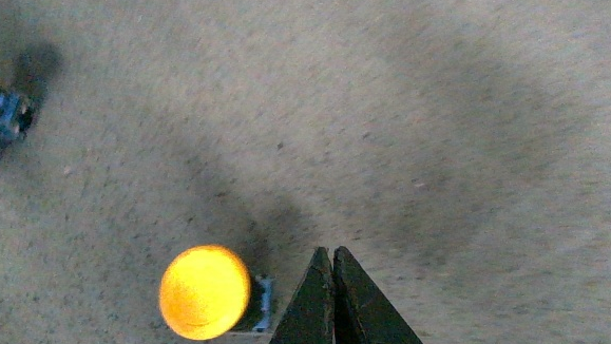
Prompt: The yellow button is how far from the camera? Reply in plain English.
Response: 16.7 centimeters or so.

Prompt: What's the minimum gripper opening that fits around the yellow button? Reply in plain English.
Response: Maybe 3.7 centimeters.

